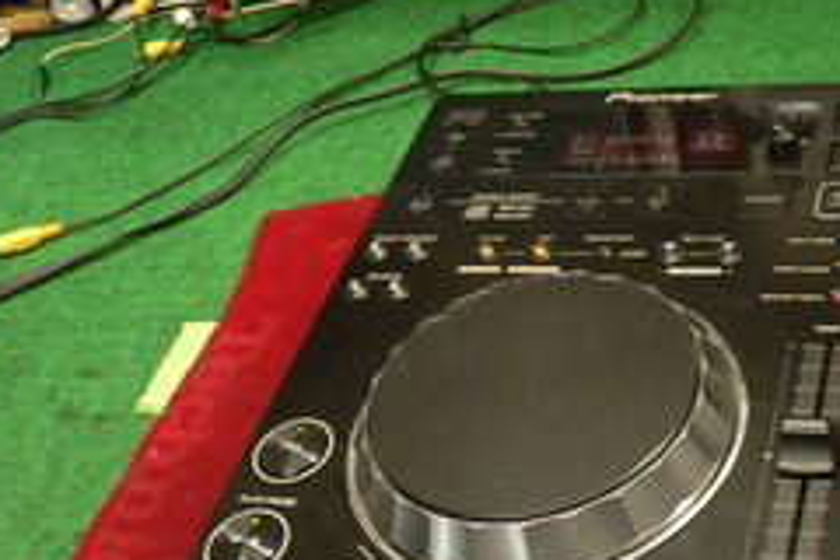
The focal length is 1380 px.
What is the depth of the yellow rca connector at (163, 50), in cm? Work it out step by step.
Endpoints: (141, 53), (186, 42)
Actual size ~ 3.1 cm
Apparent size = sqrt((186 - 141)**2 + (53 - 42)**2) = 46 px
Depth = focal length * actual size / apparent size = 1380 * 3.1 / 46 = 93.0 cm
